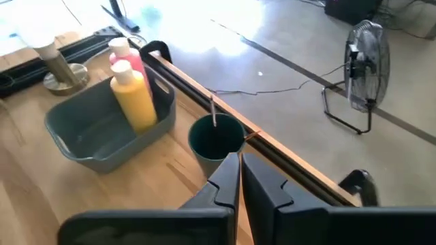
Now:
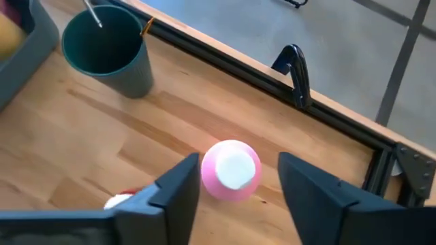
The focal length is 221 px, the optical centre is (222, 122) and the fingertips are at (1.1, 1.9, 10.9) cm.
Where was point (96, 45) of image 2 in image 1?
[205, 138]
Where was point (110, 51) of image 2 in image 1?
[212, 143]
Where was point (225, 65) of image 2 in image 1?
[298, 175]
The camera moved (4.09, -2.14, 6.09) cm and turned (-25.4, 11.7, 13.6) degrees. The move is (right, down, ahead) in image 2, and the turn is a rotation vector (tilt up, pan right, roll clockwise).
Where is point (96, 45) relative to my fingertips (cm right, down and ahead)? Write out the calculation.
In image 1: (205, 138)
Lens distortion: small
Corrected for the turn = (205, 138) rotated by (25.4, -11.7, -13.6) degrees = (147, 45)
Disparity in x = 147 - 96 = 51 px
Pixels from centre = 147 - 222 = -75 px
Depth = (focal length * move right - pixels from centre * move ahead) / disparity = (221 * 4.09 - (-75) * 6.09) / 51 = (903.89 - (-456.75)) / 51 = 1360.64 / 51 = 26.7 cm
Right of the camera: about -15.4 cm
Down from the camera: about -9.3 cm
Offset = (right, down, depth) - fingertips = (-15.4, -9.3, 26.7) - (1.1, 1.9, 10.9) = (-16.5, -11.2, 15.8) cm
Between the fingers? no
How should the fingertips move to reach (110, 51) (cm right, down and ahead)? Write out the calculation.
In image 1: (212, 143)
Lens distortion: small
Corrected for the turn = (212, 143) rotated by (25.4, -11.7, -13.6) degrees = (157, 49)
Disparity in x = 157 - 110 = 47 px
Pixels from centre = 157 - 222 = -65 px
Depth = (focal length * move right - pixels from centre * move ahead) / disparity = (221 * 4.09 - (-65) * 6.09) / 47 = (903.89 - (-395.85)) / 47 = 1299.74 / 47 = 27.7 cm
Right of the camera: about -14.2 cm
Down from the camera: about -9.0 cm
Offset = (right, down, depth) - fingertips = (-14.2, -9.0, 27.7) - (1.1, 1.9, 10.9) = (-15.3, -10.9, 16.8) cm
Between the fingers? no
